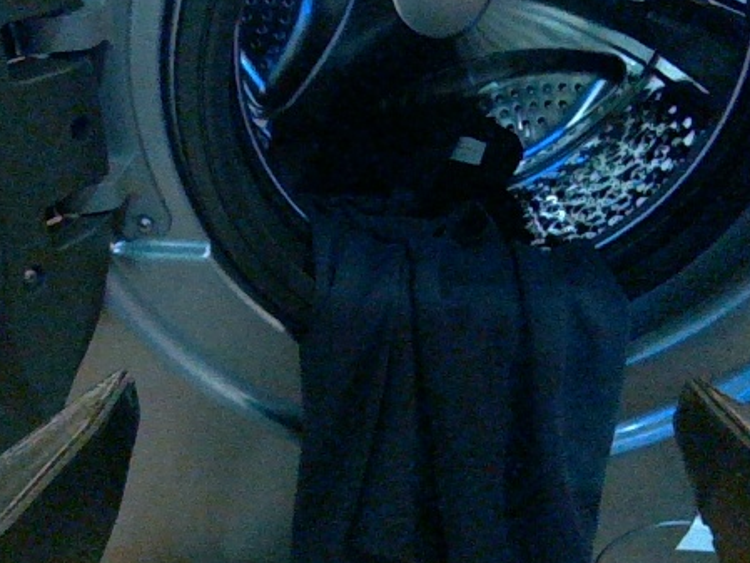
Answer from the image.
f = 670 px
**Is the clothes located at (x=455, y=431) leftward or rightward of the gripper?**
right

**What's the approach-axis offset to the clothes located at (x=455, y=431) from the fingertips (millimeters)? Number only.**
217

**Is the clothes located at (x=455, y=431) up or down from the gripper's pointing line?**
down

